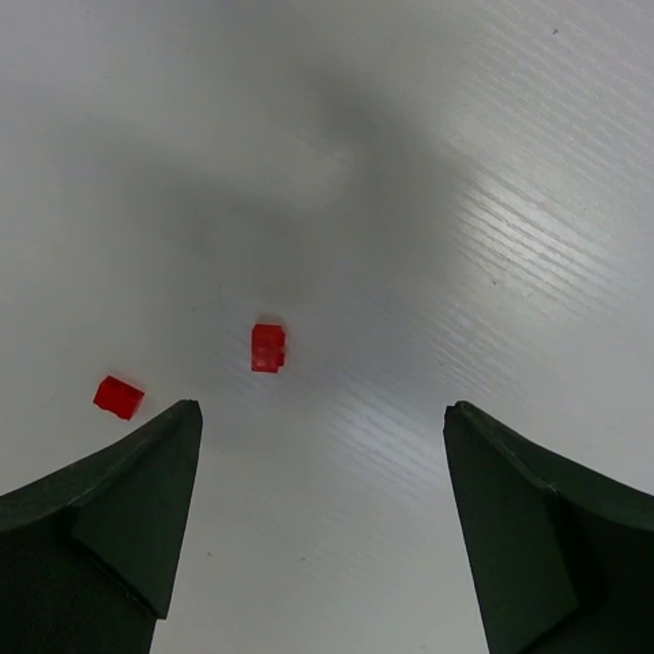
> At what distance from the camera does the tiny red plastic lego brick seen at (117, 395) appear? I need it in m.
0.206
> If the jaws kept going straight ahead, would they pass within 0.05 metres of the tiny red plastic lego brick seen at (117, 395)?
Nope.
